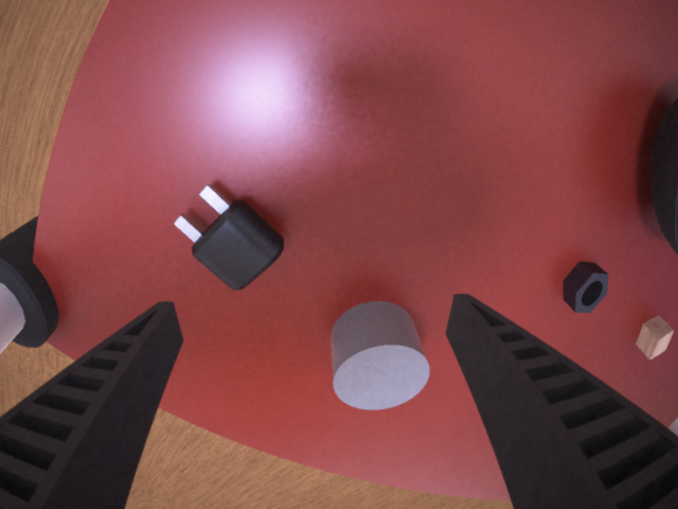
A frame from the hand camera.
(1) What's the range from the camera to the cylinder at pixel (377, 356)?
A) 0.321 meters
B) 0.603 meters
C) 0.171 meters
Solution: C) 0.171 meters
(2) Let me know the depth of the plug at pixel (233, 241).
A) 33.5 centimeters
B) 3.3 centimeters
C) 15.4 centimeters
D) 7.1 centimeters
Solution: C) 15.4 centimeters
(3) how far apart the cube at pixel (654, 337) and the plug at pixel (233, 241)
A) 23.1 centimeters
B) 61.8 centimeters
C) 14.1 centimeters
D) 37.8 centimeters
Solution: D) 37.8 centimeters
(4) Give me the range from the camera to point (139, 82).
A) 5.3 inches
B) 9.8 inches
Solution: A) 5.3 inches
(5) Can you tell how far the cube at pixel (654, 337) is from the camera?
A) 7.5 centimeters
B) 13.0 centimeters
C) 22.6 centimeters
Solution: C) 22.6 centimeters
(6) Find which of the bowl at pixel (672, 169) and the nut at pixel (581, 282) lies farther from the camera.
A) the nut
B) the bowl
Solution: A) the nut
